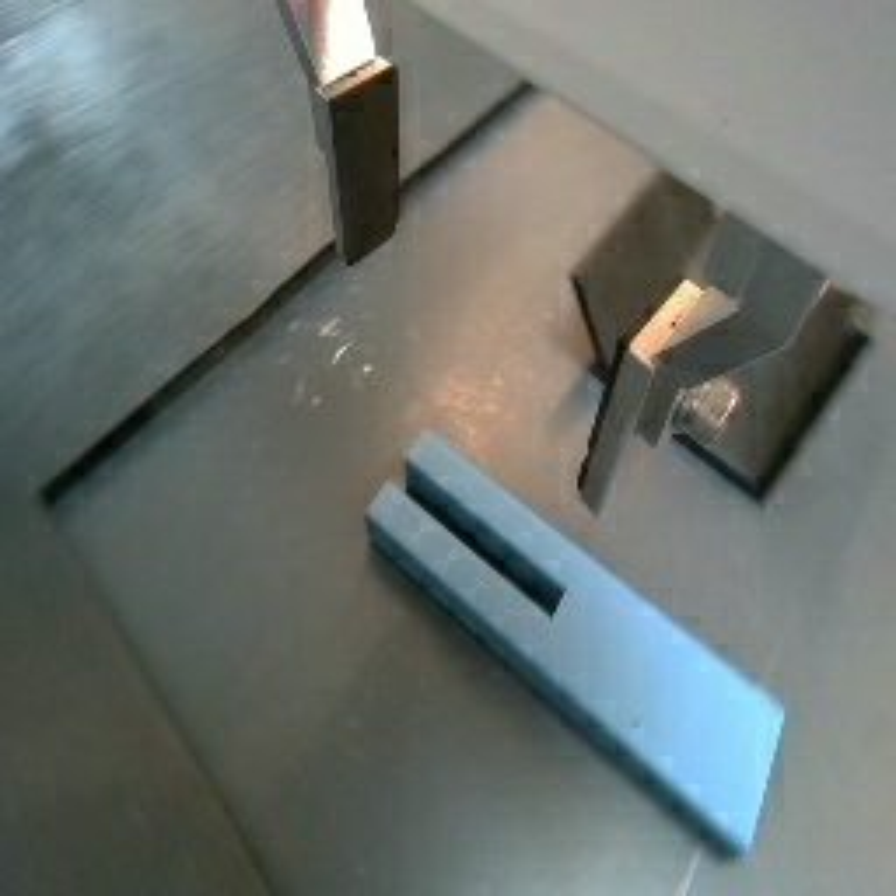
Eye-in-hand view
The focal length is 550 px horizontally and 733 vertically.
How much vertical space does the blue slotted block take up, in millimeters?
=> approximately 16 millimeters
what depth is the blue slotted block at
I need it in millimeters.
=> approximately 188 millimeters
